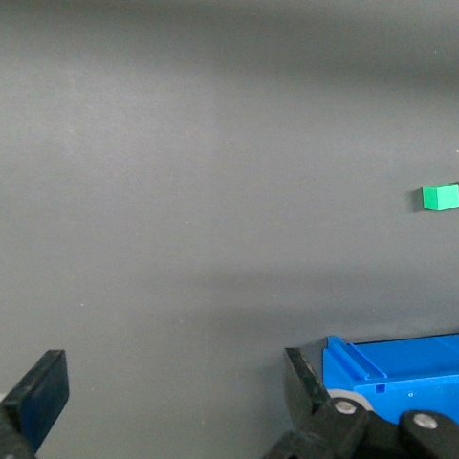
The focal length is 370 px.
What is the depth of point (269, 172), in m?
0.570
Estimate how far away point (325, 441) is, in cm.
8.7
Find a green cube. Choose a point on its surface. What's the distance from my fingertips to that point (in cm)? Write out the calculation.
Where the fingertips would meet: pixel (176, 373), depth ~ 16.4 cm
Green cube: pixel (438, 196), depth ~ 56.3 cm
Forward = object depth - fingertip depth = 56.3 - 16.4 = 39.9 cm
Right of the fingertips ~ 37.5 cm
Down from the fingertips ~ -11.9 cm
Distance = sqrt(forward**2 + right**2 + down**2) = sqrt(39.9**2 + 37.5**2 + (-11.9)**2) = 56.0 cm
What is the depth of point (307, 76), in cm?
55.3
